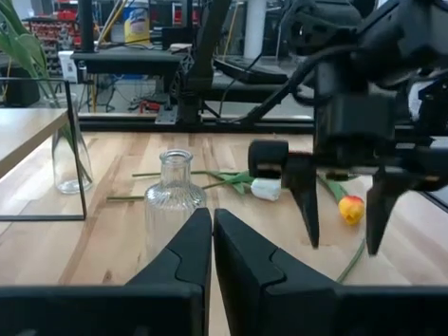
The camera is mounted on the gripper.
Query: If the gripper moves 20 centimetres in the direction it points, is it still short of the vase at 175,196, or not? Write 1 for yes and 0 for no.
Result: 0
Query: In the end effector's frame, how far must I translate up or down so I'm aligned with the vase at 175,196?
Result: 5.9 centimetres down
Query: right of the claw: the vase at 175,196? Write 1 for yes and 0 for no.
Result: 0
